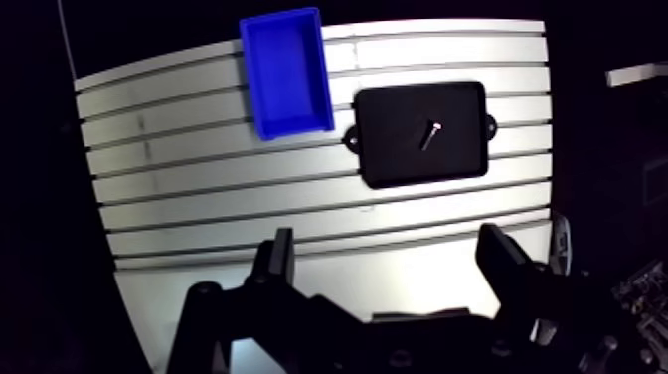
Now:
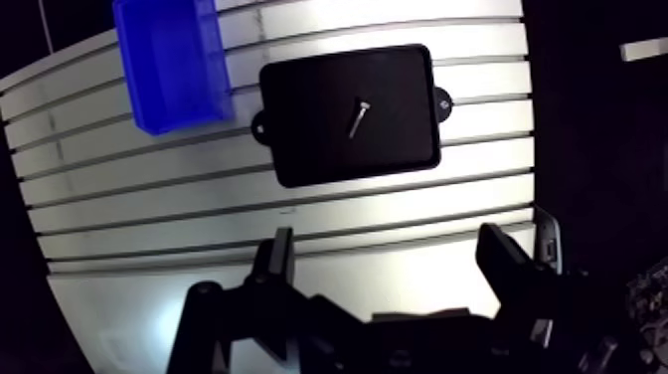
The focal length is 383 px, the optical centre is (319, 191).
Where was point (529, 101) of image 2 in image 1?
[549, 126]
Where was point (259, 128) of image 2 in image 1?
[353, 140]
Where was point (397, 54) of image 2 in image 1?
[459, 87]
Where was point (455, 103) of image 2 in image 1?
[499, 127]
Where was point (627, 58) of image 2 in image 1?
[612, 83]
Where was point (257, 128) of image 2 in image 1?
[351, 140]
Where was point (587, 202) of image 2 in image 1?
[575, 214]
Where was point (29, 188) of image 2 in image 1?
[103, 186]
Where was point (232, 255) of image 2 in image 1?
[314, 248]
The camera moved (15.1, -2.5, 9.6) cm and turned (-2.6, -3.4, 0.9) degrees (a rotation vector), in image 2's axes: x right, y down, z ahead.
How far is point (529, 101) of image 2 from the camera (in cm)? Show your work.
Match in image 1: (549, 126)
Lens distortion: too large to triangulate
Depth ~ 43.0 cm
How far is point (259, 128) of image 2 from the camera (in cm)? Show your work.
Match in image 1: (353, 140)
Lens distortion: small
Without the rotation = (353, 140) rotated by (2.6, 3.4, -0.9) degrees = (375, 121)
Shift in x = 375 - 259 = 116 px
Pixels from centre = 375 - 319 = 56 px
Depth = (focal length * move right - pixels from centre * move ahead) / shift = (383 * 15.1 - 56 * 9.6) / 116 = (5783.3 - 537.6) / 116 = 5245.7 / 116 = 45.2 cm
